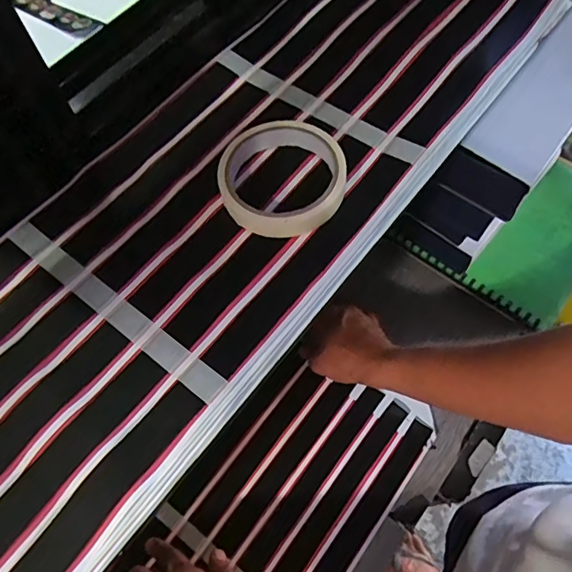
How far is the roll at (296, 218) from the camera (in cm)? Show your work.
Edge pixels: (216, 179), (346, 179)
Physical size ≈ 9.5 cm
Size in the image = 346 - 216 = 130 px
Focal length ≈ 500 px
Distance from the camera = focal length · physical size / size in the image = 500 · 9.5 / 130 = 36.5 cm
